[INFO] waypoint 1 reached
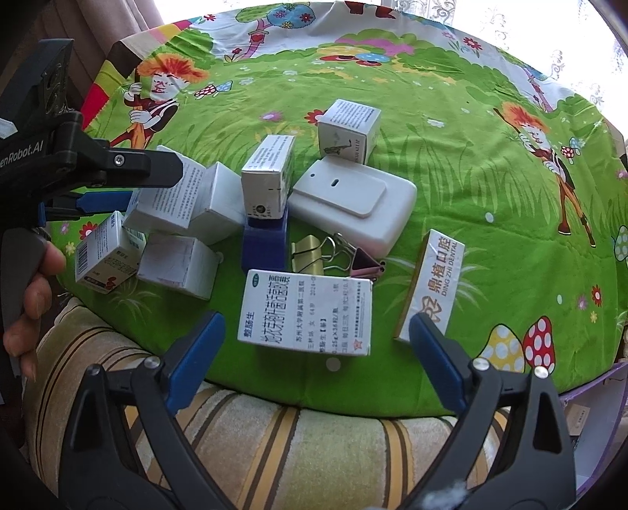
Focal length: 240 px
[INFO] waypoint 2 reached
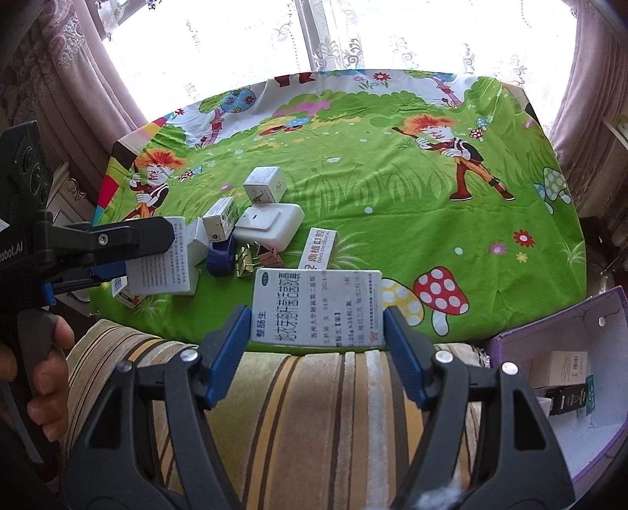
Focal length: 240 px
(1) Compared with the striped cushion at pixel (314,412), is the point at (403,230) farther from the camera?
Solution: yes
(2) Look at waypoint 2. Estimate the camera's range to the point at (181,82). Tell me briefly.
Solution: Estimated at 550 mm.
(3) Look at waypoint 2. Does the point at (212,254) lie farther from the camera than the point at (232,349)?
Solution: yes
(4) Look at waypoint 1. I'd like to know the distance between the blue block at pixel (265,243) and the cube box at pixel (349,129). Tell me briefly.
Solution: I get 102 mm.
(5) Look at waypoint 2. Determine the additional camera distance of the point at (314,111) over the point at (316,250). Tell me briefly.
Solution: by 240 mm
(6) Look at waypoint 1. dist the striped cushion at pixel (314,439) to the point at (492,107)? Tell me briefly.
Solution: About 434 mm.
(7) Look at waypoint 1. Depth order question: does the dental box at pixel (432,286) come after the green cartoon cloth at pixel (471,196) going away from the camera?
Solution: no
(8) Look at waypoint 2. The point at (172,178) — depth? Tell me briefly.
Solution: About 449 mm.
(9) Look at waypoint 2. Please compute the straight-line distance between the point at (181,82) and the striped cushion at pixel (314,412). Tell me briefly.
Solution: approx 867 mm
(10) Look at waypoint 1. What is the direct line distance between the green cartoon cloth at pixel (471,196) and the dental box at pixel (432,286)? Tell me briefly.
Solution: Approximately 106 mm.
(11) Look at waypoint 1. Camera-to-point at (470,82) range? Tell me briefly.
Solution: I'd estimate 272 mm.
